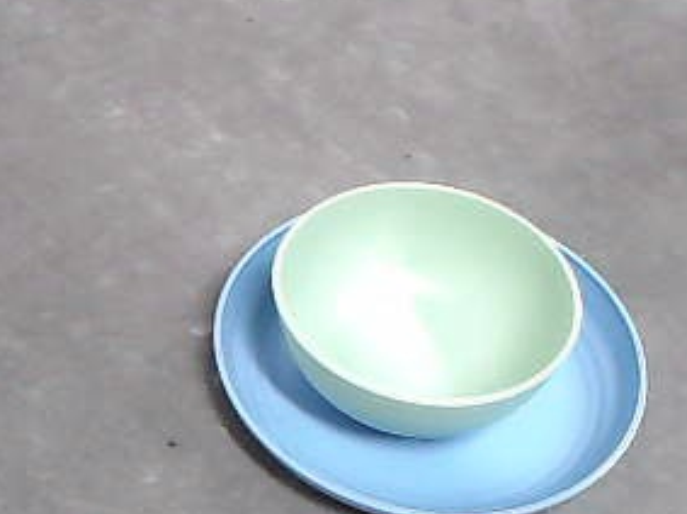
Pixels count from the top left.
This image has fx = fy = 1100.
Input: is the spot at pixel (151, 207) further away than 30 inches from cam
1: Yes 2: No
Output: 2: No
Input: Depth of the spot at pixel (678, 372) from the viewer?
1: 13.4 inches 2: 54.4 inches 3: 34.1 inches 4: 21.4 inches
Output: 4: 21.4 inches
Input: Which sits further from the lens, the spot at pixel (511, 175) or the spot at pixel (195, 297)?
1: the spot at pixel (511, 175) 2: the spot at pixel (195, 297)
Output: 1: the spot at pixel (511, 175)
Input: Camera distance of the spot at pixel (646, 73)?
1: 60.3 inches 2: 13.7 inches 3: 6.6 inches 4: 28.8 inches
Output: 4: 28.8 inches
